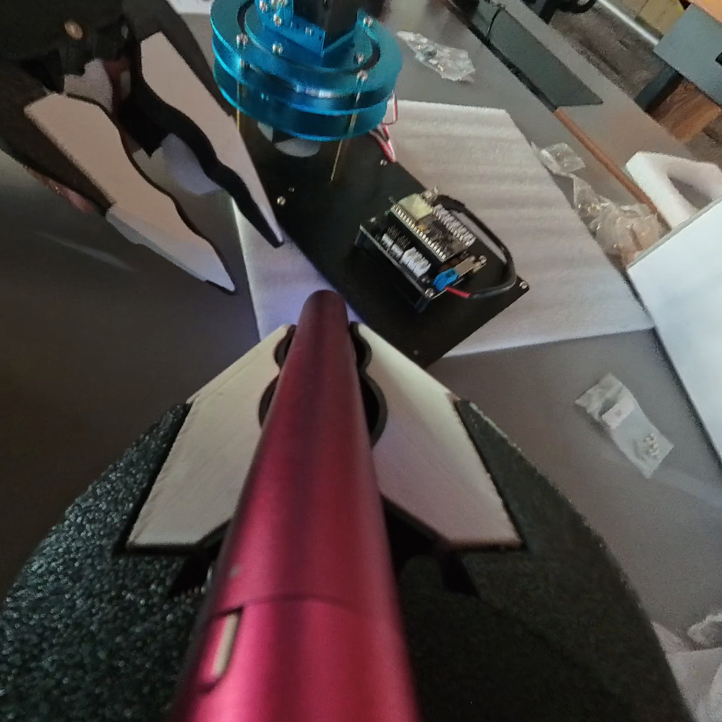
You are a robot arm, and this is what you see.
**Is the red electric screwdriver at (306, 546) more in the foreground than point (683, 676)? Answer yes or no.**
yes

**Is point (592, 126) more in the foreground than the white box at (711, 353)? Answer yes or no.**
no

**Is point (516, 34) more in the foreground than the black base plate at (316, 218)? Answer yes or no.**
no

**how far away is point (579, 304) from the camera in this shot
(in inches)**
12.2 inches

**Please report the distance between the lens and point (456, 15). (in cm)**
53.5 centimetres

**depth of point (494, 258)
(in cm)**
29.3 centimetres

